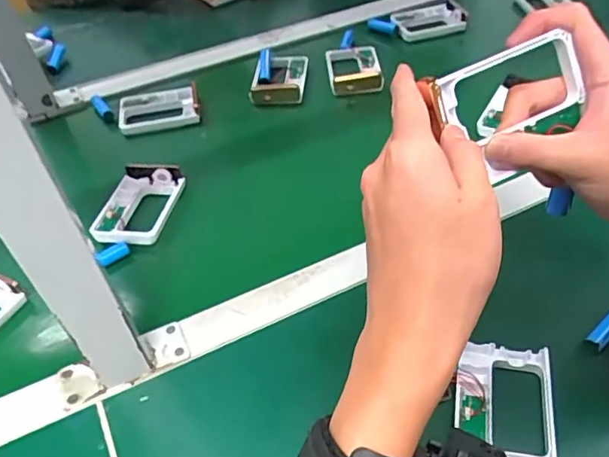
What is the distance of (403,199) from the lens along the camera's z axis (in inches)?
9.63

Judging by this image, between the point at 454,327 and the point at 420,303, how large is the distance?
0.02 metres

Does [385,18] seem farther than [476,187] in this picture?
Yes

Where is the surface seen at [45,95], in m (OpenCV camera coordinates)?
(-0.331, -0.170, 0.740)

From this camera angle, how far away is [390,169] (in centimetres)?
25.3

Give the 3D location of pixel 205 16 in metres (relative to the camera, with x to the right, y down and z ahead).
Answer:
(-0.171, -0.371, 1.003)

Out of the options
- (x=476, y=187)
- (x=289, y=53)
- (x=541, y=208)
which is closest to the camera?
(x=476, y=187)

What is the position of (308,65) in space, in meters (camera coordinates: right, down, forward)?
(0.006, -0.226, 0.785)

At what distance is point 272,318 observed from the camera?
481 mm

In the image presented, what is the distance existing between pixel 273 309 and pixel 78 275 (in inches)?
7.12

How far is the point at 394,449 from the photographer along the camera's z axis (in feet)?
0.74

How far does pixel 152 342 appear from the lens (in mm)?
462

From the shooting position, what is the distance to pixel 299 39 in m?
0.82

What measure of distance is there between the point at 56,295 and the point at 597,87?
0.35 meters

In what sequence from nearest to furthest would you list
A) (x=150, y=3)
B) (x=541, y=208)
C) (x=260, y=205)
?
(x=541, y=208) < (x=260, y=205) < (x=150, y=3)

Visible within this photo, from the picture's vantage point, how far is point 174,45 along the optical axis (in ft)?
3.37

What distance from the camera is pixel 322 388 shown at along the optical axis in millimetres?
425

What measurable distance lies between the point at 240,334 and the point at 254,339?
1.8 centimetres

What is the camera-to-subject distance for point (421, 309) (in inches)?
9.22

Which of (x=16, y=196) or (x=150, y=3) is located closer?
(x=16, y=196)

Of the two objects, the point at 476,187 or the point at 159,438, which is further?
the point at 159,438

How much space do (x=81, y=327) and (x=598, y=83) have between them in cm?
35.6

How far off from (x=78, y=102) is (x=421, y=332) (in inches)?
26.39
